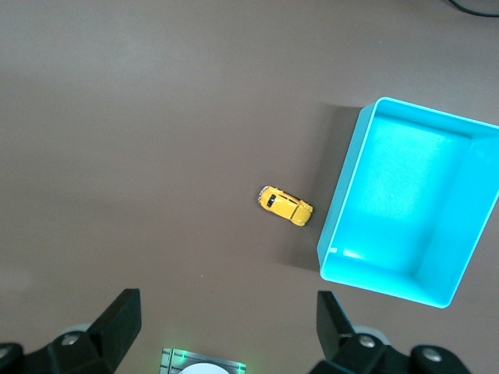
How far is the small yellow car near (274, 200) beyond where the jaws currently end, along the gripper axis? around 16.4 inches
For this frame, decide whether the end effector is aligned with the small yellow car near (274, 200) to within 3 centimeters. no
